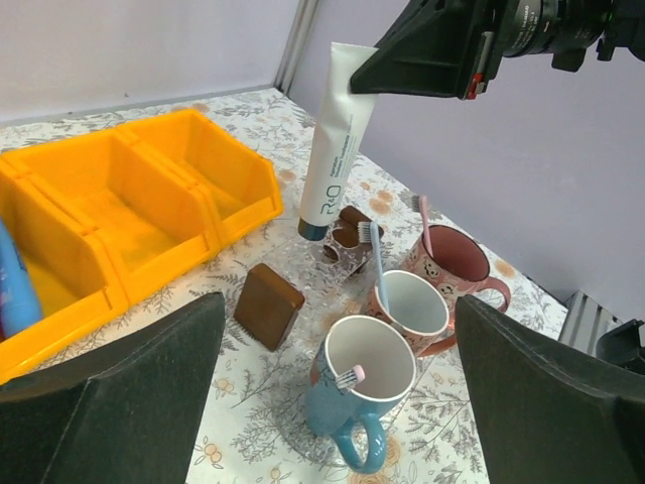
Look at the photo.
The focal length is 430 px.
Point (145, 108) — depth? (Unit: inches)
27.4 in.
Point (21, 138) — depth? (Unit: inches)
21.9 in.
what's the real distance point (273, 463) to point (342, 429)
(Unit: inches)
2.7 in.
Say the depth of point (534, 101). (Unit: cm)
70.1 cm.
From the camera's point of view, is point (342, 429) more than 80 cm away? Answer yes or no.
No.
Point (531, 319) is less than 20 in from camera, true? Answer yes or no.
No.
